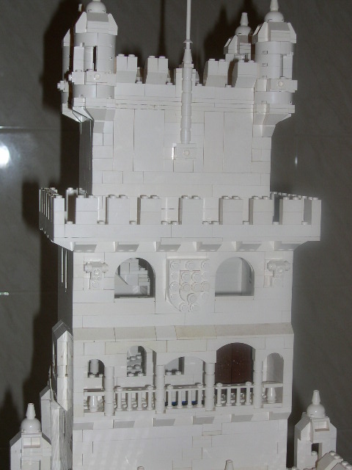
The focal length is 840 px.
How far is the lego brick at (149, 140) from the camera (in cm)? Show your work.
Edges: (149, 110), (147, 171)
Actual size ≈ 4.8 cm
Size in pixels = √((149 − 147)² + (171 − 110)²) = 61 px
Depth = focal length × actual size ÷ size in pixels = 840 × 4.8 ÷ 61 = 66.1 cm
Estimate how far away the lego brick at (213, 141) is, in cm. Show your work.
Edges: (214, 111), (213, 172)
Actual size ≈ 4.8 cm
Size in pixels = √((214 − 213)² + (172 − 111)²) = 61 px
Depth = focal length × actual size ÷ size in pixels = 840 × 4.8 ÷ 61 = 66.1 cm
